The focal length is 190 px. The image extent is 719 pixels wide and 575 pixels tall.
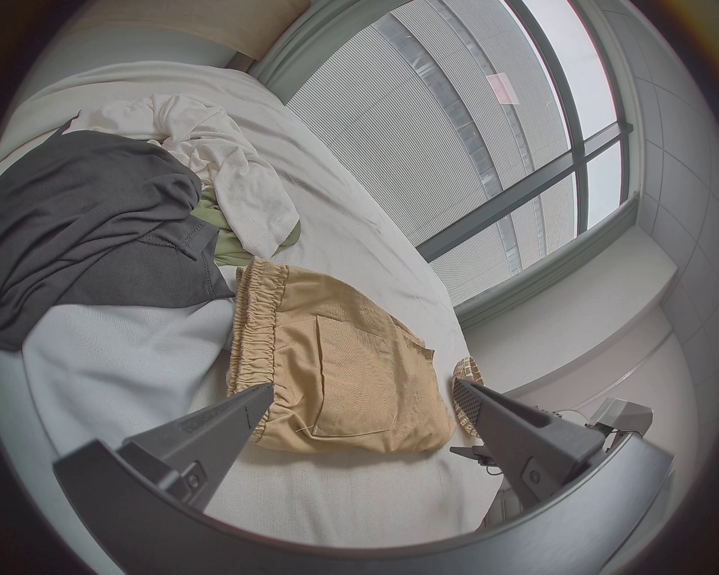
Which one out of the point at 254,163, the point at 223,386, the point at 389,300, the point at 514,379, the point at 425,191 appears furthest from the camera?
the point at 514,379

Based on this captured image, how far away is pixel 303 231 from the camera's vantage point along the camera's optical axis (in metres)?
0.33

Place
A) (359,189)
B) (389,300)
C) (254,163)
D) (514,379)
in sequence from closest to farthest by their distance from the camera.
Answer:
(254,163) → (389,300) → (359,189) → (514,379)

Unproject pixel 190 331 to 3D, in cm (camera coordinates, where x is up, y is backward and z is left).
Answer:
(-3.2, -11.4, 12.5)

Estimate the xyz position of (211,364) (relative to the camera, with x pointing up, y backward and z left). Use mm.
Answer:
(-59, -122, 115)

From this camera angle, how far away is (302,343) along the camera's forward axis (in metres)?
0.16

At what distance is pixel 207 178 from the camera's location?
0.17 m

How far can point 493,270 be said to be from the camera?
1501 mm

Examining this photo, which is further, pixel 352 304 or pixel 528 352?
pixel 528 352

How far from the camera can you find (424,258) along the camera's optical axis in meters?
1.42

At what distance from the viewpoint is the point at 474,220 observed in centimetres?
122.8

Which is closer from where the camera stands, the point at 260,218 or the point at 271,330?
the point at 271,330

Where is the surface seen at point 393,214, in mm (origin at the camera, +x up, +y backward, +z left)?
(502, -1265, -239)

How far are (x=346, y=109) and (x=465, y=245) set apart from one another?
121.3cm

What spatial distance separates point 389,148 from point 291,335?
3.927 ft

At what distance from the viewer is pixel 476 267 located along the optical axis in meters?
1.49

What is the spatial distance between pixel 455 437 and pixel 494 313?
1.75m

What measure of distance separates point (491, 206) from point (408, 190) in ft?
2.07

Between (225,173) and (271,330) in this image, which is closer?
(271,330)

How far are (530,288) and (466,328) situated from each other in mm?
776

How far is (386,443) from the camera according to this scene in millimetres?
201

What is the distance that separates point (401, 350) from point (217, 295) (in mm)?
259

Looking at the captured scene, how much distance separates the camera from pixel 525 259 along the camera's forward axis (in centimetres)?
140.8
